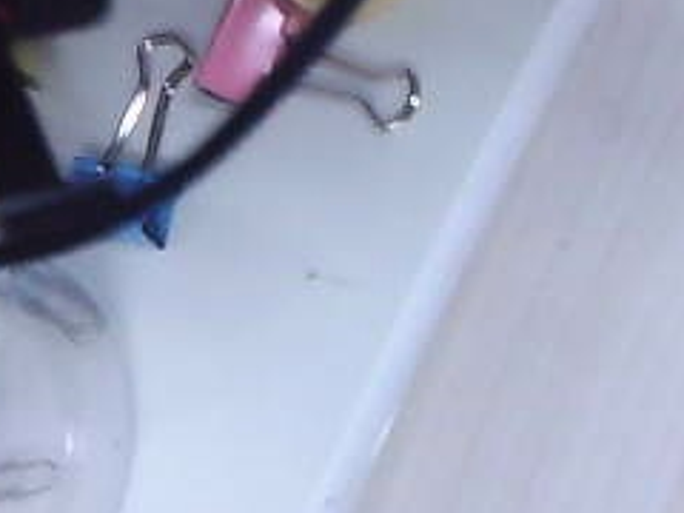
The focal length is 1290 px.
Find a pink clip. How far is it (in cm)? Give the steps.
Position in the image: (257, 27)
Edge pixels: (214, 29), (277, 61)
Size in pixels = sqrt((277 - 214)^2 + (61 - 29)^2) = 71 px
Physical size: about 1.5 cm
Depth = focal length * physical size / size in pixels = 1290 * 1.5 / 71 = 27.3 cm
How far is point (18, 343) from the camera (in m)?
0.289
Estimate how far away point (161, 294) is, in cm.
28.4
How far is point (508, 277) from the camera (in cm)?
32.7
